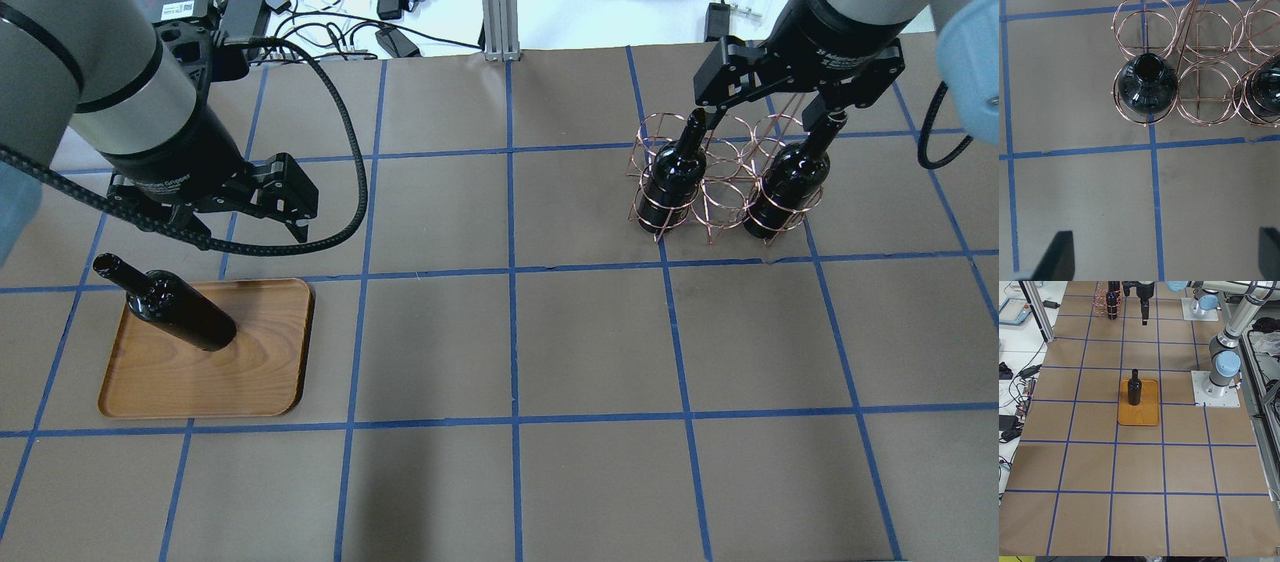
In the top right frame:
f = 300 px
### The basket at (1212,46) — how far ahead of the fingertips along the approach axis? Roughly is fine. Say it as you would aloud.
fourteen inches

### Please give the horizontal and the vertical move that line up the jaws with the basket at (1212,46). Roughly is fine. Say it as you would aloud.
four inches to the right; six inches up

